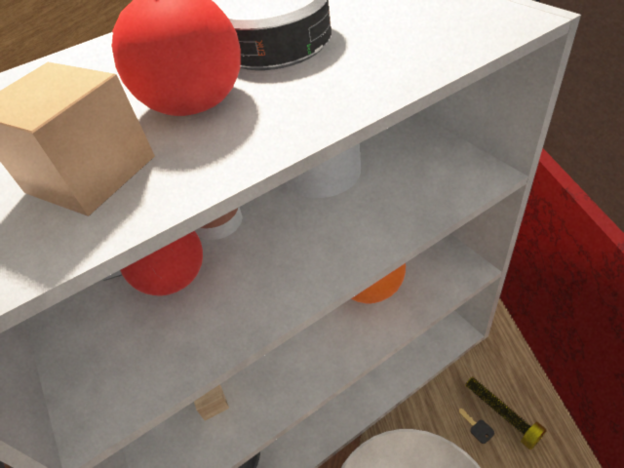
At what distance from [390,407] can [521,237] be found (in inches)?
15.83

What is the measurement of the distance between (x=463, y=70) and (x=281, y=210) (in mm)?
202

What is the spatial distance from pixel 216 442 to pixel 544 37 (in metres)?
0.422

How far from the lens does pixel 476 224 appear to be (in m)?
0.514

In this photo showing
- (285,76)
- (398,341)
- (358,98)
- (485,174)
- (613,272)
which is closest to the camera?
(358,98)

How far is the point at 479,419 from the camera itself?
0.556 meters

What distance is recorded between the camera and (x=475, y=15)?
0.339 m

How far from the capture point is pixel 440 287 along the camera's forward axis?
51.3 centimetres

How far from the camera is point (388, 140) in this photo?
1.567ft

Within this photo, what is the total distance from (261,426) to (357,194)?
23.4cm

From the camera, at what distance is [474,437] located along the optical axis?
1.783 ft

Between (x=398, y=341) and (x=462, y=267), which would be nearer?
(x=398, y=341)

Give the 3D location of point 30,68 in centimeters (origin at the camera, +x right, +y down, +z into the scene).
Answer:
(-22.8, -13.4, 37.4)

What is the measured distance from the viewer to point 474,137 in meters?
0.450

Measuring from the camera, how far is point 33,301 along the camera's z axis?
0.205 meters

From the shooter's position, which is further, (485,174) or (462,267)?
(462,267)

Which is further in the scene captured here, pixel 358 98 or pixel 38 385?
pixel 38 385

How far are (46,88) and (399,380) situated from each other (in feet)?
1.665

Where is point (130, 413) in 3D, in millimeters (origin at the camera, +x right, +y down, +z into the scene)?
(-122, 120, 310)

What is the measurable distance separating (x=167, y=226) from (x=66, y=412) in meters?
0.183

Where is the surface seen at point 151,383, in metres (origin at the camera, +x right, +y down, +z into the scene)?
(-0.112, 0.104, 0.323)

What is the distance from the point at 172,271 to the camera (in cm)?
34.0

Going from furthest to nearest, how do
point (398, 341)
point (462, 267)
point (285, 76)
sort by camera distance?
point (462, 267), point (398, 341), point (285, 76)
